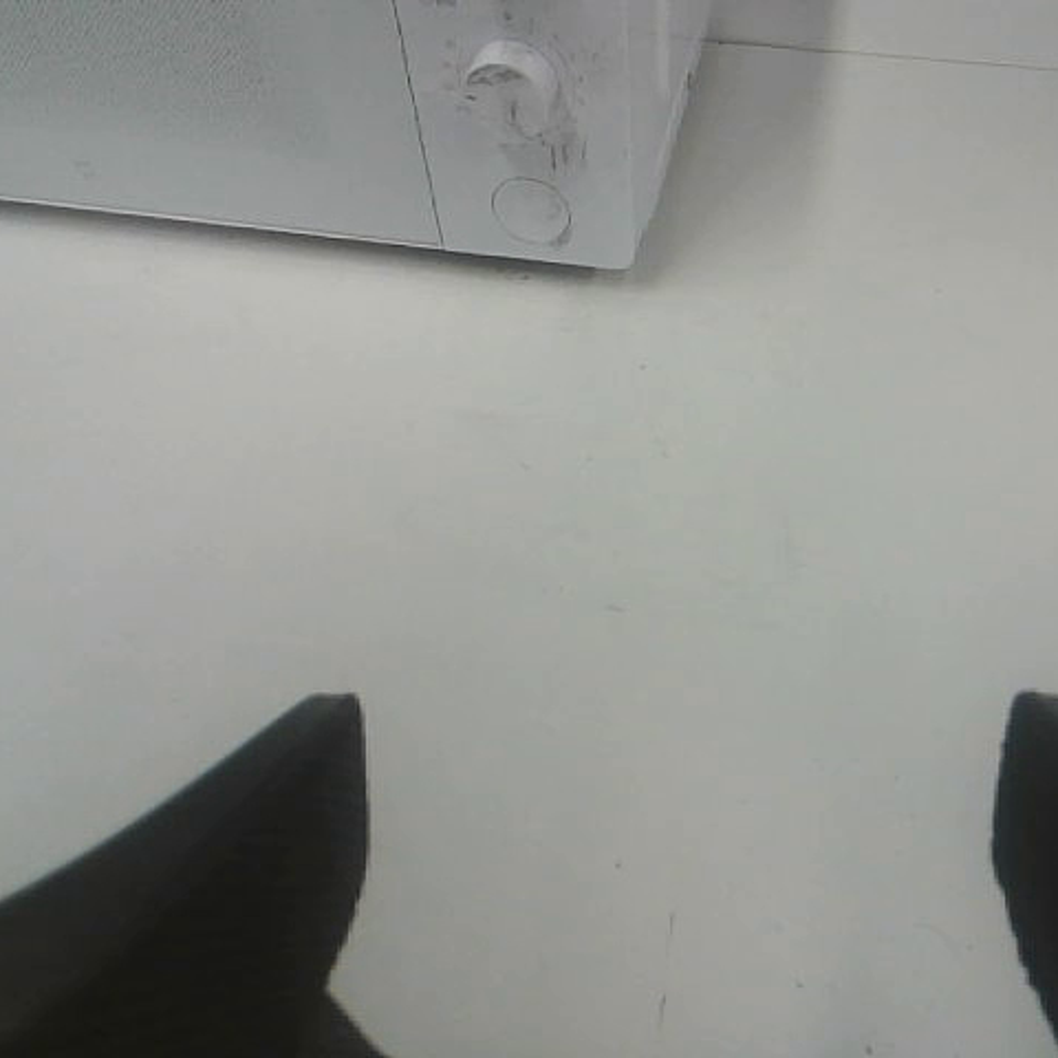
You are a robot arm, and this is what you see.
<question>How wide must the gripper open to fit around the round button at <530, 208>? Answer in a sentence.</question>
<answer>My estimate is 35 millimeters.</answer>
